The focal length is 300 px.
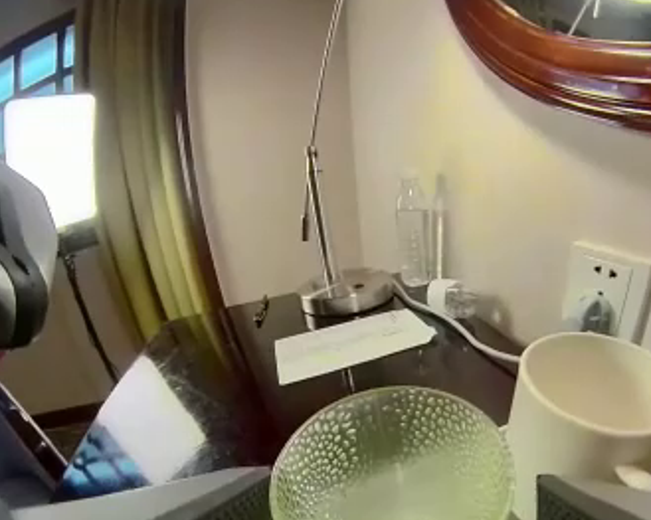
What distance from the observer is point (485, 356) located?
29.7 centimetres

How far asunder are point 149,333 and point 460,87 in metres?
1.461

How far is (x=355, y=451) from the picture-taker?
0.091 meters

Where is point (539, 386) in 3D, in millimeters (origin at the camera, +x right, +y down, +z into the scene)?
(109, 63, 117)

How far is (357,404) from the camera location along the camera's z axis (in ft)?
0.310

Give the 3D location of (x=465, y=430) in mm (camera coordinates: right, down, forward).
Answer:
(44, 54, 77)

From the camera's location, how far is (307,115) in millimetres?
1130

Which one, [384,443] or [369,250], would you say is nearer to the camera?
[384,443]

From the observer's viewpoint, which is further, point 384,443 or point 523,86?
point 523,86

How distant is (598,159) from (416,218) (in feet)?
1.192

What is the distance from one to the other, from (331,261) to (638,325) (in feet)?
1.659

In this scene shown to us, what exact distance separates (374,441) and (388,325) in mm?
340

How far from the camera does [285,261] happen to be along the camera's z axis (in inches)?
48.10

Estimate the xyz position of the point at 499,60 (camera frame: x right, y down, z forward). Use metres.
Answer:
(0.182, -0.244, 0.288)

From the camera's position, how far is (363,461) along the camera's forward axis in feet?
0.295

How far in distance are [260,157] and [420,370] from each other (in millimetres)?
1037

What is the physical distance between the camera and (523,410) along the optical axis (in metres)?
0.101

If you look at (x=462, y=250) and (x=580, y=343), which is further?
(x=462, y=250)

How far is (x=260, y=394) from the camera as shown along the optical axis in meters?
0.319

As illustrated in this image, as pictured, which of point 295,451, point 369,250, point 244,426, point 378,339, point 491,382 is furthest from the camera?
point 369,250

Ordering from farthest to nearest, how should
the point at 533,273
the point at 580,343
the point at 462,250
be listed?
1. the point at 462,250
2. the point at 533,273
3. the point at 580,343

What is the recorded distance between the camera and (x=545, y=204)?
274 mm
